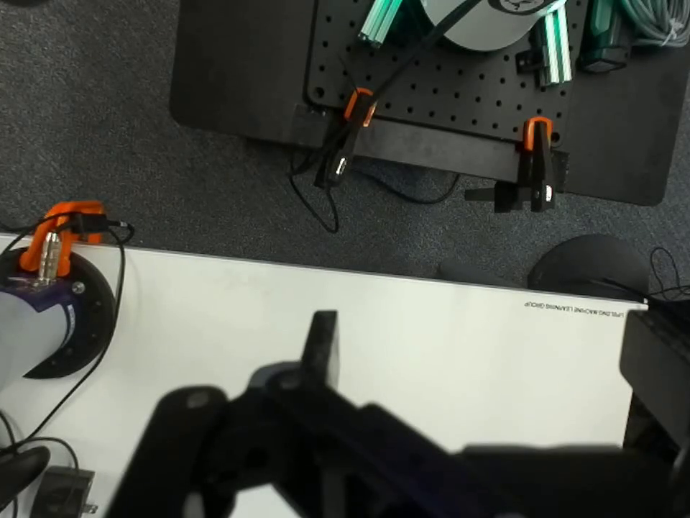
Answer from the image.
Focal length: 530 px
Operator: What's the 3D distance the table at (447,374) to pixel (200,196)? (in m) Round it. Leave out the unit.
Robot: 0.95
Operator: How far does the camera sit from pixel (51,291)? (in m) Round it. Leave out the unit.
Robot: 0.61
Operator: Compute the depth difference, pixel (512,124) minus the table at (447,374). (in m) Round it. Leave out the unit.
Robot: -0.13
